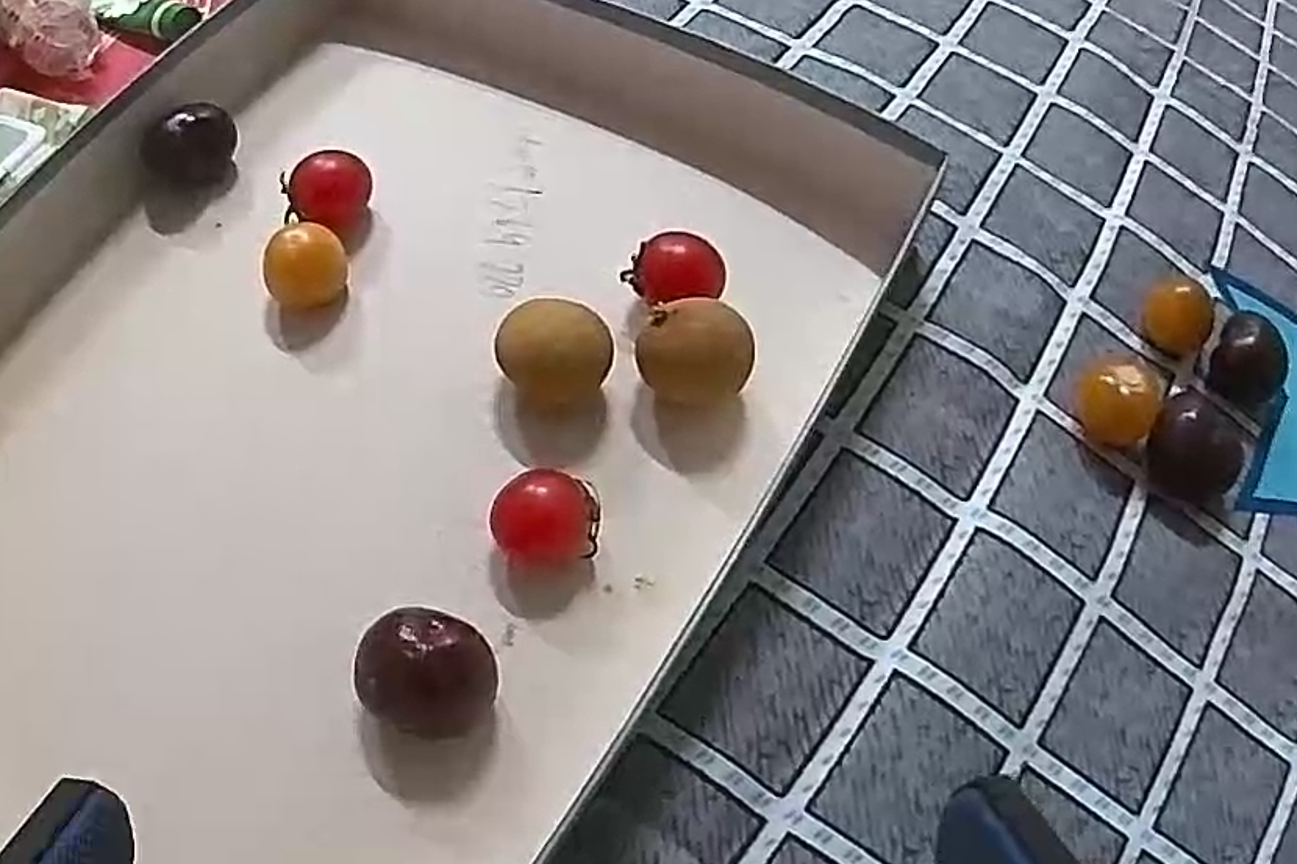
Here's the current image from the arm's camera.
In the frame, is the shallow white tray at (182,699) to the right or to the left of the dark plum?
left

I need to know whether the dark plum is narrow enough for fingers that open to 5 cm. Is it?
yes

